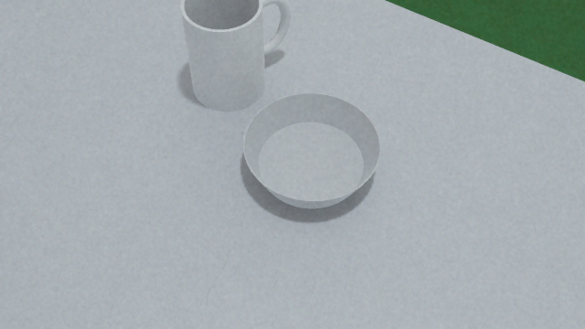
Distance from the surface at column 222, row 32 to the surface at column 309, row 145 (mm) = 130
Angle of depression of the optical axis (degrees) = 53
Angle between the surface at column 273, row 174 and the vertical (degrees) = 90
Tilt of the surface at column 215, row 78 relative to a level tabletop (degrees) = 90
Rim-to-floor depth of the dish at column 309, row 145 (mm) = 27
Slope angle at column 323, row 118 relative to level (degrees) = 65
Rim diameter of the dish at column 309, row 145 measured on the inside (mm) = 117
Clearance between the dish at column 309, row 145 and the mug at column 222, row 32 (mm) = 32
